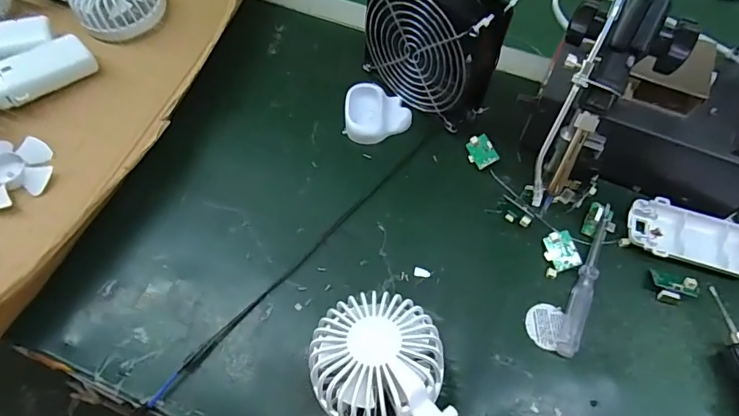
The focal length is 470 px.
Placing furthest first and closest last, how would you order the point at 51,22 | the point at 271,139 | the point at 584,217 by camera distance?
the point at 51,22, the point at 271,139, the point at 584,217

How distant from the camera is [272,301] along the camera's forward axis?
359 mm

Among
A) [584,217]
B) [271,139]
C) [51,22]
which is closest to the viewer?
[584,217]

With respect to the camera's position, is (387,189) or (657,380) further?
(387,189)

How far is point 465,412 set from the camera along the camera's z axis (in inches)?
12.69

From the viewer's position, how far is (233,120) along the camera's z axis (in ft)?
1.459

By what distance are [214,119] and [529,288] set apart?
31.5 cm

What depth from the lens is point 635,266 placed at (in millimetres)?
379

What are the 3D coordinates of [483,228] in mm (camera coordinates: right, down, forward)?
(95, 17, 394)

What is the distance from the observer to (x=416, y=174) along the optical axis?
1.381ft

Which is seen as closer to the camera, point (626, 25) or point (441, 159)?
point (626, 25)

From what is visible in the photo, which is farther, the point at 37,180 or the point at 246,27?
the point at 246,27

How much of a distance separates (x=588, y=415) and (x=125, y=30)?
0.533m

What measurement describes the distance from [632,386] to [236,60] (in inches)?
17.71

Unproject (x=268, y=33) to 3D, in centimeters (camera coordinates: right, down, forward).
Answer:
(-10.8, -18.7, 50.5)

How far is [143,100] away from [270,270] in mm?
209

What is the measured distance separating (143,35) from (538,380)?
49.5 centimetres

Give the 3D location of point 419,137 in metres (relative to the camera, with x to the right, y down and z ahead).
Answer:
(0.047, -0.066, 0.439)

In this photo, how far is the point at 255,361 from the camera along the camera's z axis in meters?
0.338

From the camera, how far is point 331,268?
37.5cm

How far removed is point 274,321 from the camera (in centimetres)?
35.2

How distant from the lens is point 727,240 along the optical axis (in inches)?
14.97

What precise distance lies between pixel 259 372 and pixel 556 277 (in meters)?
0.237
